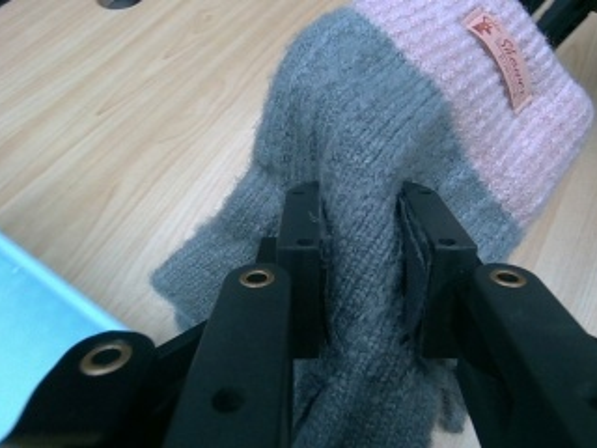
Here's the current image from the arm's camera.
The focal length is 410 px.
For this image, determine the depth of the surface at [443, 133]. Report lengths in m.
From the lens, the surface at [443, 133] is about 0.110 meters away.
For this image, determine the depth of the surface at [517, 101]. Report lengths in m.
From the lens, the surface at [517, 101] is about 0.126 meters away.
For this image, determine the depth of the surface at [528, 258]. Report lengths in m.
From the lens, the surface at [528, 258] is about 0.246 meters away.
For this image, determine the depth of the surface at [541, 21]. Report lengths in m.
From the lens, the surface at [541, 21] is about 0.217 meters away.
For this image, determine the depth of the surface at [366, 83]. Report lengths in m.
From the lens, the surface at [366, 83] is about 0.106 meters away.
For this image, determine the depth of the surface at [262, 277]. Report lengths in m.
From the lens, the surface at [262, 277] is about 0.080 meters away.
